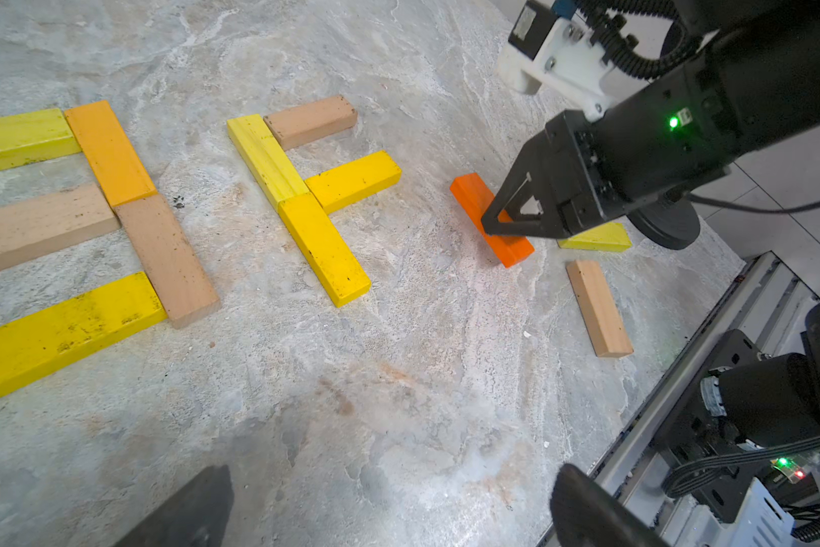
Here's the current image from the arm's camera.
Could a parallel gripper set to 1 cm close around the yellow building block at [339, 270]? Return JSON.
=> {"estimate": false}
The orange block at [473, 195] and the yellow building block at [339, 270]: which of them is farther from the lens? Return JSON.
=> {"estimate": "orange block"}
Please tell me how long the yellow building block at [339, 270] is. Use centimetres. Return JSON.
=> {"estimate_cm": 9.2}
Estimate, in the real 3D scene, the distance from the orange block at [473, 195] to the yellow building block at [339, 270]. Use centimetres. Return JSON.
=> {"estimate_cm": 15.3}
